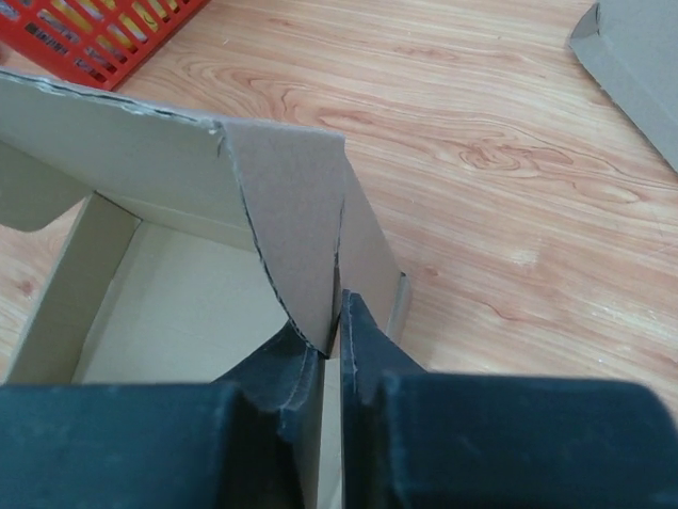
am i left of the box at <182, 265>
No
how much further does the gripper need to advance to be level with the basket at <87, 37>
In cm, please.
About 31.7 centimeters
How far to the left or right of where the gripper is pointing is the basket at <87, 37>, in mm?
Left by 209 millimeters
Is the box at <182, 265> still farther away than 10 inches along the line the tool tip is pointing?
No
